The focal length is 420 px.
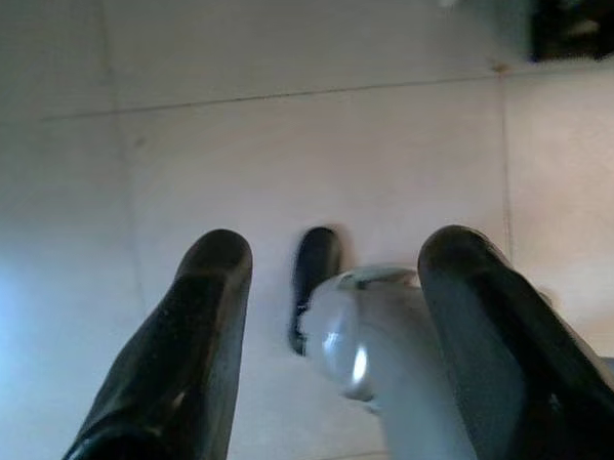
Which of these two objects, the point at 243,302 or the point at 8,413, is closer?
the point at 243,302

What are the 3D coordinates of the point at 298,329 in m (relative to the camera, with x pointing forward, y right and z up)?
(0.616, -0.012, -0.146)

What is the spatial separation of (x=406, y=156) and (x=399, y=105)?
73mm

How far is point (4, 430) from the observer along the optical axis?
0.641 m

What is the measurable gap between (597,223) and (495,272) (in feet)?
2.215

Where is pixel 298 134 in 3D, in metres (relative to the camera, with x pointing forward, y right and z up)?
(0.594, -0.012, 0.136)

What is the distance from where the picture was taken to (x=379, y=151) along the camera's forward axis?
1.966ft

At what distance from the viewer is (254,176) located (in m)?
0.598

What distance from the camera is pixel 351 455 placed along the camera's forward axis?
640mm

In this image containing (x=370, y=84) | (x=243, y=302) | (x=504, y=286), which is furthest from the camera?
(x=370, y=84)

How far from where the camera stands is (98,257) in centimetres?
61.0

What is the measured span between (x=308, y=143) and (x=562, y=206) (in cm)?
38.9

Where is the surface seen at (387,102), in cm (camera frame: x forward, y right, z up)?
(59.3, 11.5, 18.1)

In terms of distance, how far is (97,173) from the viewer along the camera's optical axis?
59.8 centimetres

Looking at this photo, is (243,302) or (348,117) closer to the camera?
(243,302)

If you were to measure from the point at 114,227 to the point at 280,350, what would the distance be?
11.88 inches

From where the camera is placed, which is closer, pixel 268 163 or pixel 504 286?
pixel 504 286

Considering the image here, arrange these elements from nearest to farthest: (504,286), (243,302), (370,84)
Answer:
1. (504,286)
2. (243,302)
3. (370,84)

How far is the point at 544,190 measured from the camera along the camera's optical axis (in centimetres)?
61.2

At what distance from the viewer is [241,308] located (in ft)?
0.303

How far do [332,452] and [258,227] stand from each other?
36.2cm

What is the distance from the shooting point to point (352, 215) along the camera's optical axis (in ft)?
1.998

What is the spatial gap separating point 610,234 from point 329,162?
1.440ft
